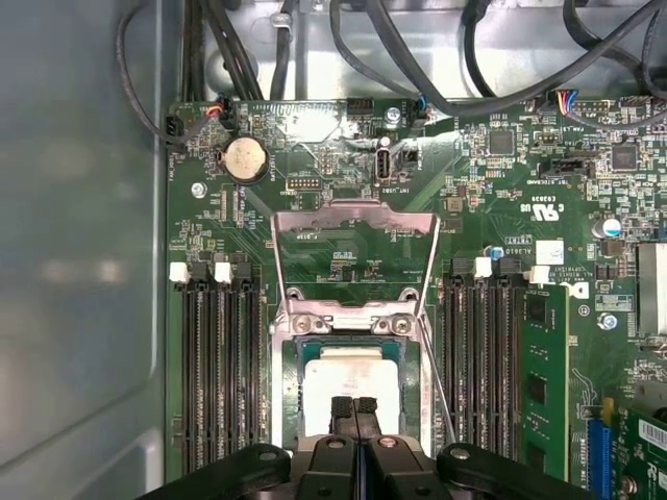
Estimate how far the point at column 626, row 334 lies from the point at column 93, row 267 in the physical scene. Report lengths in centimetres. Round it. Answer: 23 cm
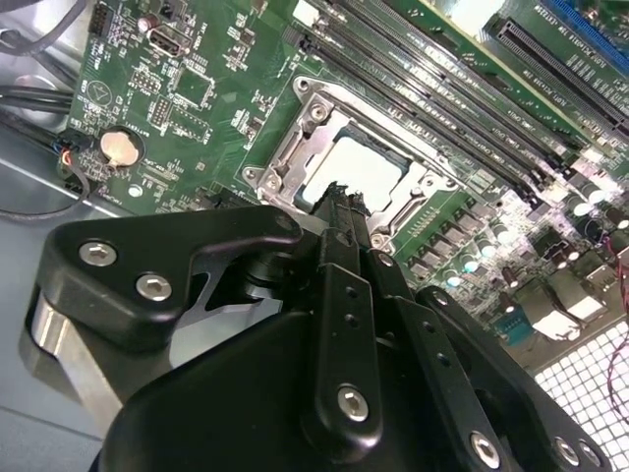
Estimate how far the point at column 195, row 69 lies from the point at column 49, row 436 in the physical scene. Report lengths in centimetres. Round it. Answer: 16 cm
